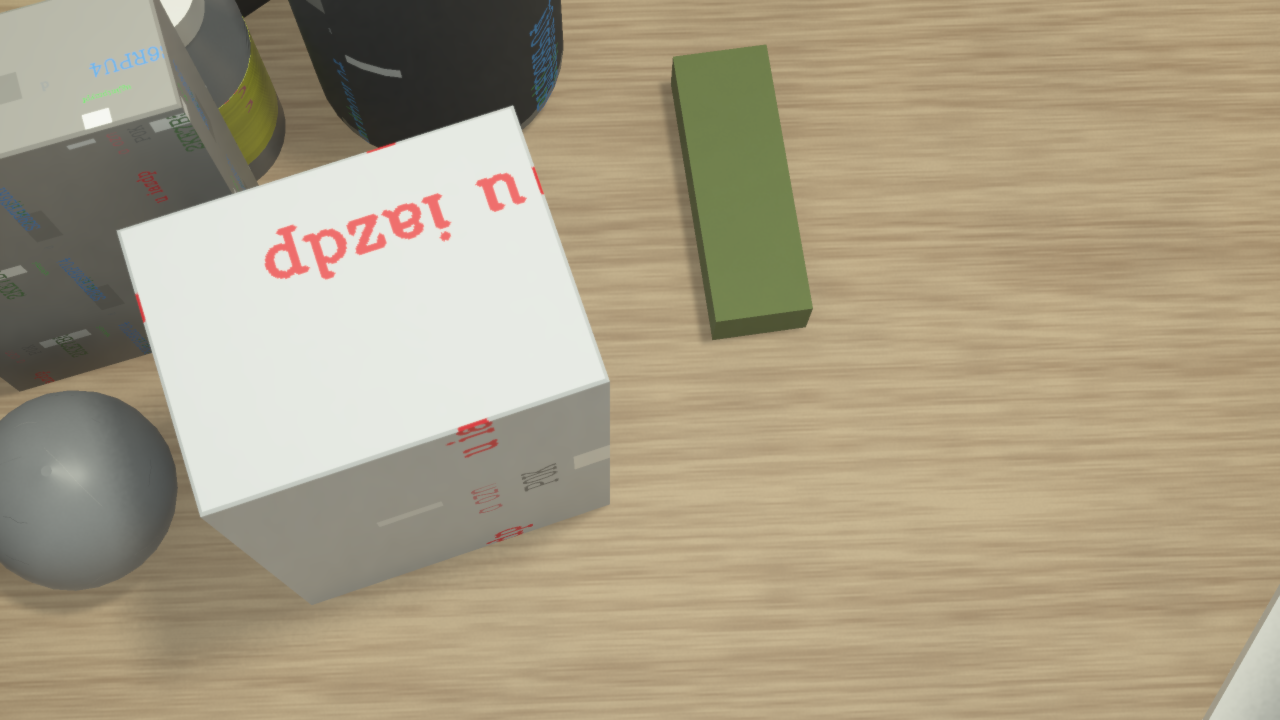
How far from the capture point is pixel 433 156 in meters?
0.428

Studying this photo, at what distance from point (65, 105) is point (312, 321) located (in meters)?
0.073

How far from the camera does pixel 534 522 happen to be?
1.819 ft

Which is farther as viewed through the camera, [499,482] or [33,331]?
[33,331]

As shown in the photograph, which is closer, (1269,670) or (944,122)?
(1269,670)

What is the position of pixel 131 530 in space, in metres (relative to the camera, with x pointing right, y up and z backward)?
(-0.140, -0.047, -0.523)

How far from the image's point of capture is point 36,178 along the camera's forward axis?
1.422 ft

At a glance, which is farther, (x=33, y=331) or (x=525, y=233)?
(x=33, y=331)

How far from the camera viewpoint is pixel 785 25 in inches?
23.96

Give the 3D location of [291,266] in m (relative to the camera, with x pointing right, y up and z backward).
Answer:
(-0.077, 0.021, -0.421)

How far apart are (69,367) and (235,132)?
0.087 meters

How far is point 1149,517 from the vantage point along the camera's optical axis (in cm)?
57.1

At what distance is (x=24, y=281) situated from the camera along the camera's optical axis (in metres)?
0.491

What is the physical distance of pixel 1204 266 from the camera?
59.1 centimetres

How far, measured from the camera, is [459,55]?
51.5 cm

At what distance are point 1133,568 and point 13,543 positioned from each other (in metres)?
0.322

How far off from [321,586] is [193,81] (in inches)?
5.96
